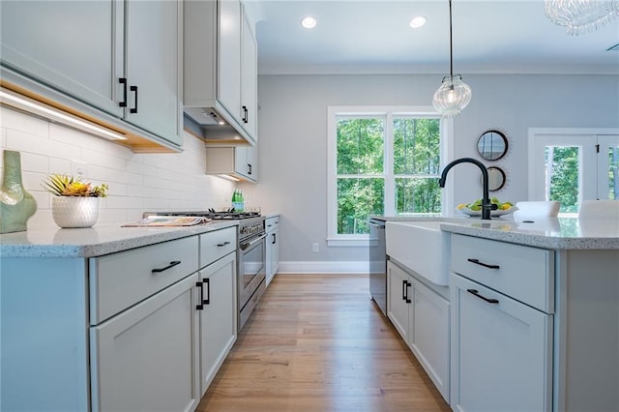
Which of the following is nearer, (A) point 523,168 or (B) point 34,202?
(B) point 34,202

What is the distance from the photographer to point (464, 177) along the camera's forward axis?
4.18 m

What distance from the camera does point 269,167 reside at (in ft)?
13.7

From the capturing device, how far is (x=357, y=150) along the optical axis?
4.29m

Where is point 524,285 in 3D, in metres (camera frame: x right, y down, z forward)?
(0.62, 0.23, 0.82)

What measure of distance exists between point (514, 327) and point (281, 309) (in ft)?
6.90

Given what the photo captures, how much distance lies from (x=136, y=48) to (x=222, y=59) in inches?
27.1

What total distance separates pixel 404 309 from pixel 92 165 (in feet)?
6.54

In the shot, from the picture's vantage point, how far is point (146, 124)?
4.48ft

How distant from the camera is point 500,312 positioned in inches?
37.0

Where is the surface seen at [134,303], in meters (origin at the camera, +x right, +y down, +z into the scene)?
(-0.52, 0.29, 0.85)

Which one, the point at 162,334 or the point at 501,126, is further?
the point at 501,126

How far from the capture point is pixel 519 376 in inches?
33.8

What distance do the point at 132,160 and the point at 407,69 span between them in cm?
383

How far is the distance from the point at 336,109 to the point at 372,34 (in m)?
1.07

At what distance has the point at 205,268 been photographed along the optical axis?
1.41m

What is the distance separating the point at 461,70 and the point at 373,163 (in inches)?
72.7

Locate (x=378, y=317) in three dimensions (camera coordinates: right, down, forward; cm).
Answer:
(60, 96, 248)

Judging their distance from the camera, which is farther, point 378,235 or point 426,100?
point 426,100

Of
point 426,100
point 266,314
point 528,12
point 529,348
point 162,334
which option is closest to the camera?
point 529,348

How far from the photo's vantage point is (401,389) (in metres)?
1.54

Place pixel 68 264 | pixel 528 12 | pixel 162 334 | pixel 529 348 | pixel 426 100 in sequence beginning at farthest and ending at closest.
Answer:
1. pixel 426 100
2. pixel 528 12
3. pixel 162 334
4. pixel 529 348
5. pixel 68 264

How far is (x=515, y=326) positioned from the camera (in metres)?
0.88
